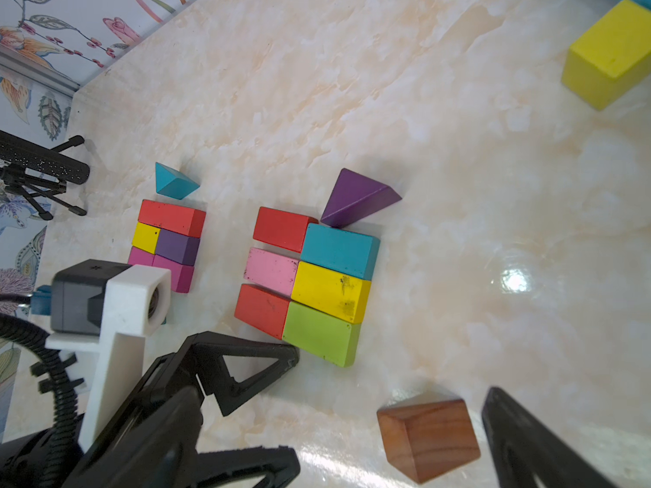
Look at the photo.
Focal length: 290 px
<question>Along its longest axis, how long is the brown wedge @ (429,434)?
A: 99mm B: 57mm C: 33mm</question>
<answer>B</answer>
<question>Please identify which of the brown wedge @ (429,434) and the purple wedge @ (358,197) is nearest the camera.
A: the brown wedge B: the purple wedge</question>
<answer>A</answer>
